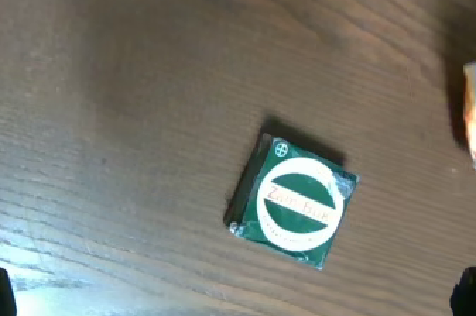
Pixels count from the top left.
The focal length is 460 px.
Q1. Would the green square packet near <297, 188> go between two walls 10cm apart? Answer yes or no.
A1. yes

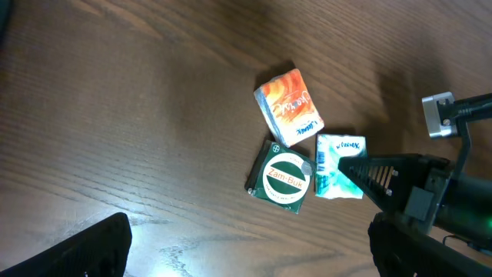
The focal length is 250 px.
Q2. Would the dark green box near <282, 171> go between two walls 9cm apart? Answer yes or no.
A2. yes

